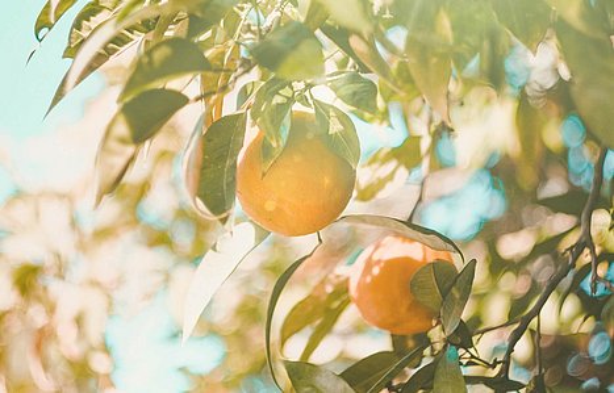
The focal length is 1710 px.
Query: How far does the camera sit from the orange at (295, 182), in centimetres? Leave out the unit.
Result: 99.2
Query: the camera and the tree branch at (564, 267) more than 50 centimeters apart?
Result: yes
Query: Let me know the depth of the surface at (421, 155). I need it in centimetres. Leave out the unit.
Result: 141.6
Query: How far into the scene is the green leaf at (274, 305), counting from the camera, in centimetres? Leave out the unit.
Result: 101.1
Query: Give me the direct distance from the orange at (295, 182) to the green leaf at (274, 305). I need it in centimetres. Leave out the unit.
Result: 7.6
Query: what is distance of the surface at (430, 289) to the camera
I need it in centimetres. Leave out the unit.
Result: 106.6
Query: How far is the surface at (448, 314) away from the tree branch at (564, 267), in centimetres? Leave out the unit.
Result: 13.9
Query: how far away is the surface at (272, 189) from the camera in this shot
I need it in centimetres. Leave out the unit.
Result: 98.9
